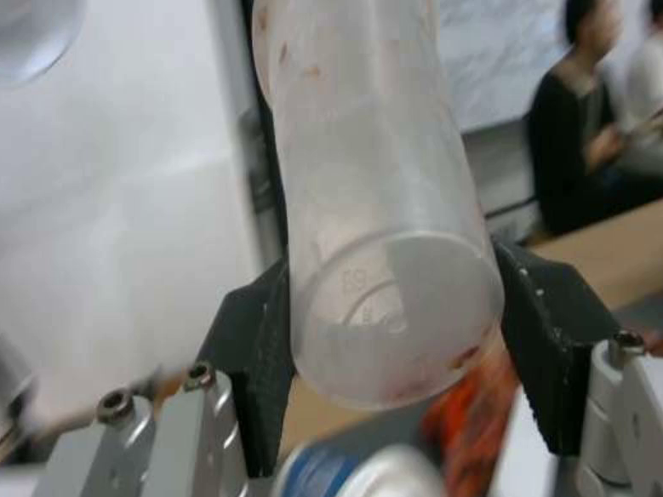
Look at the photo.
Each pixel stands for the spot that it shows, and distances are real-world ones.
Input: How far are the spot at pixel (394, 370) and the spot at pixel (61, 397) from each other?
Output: around 69.6 centimeters
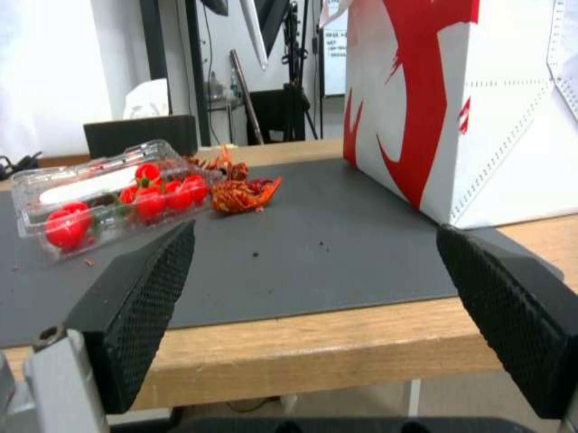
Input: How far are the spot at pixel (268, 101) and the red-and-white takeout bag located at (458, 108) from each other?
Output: around 259.8 centimeters
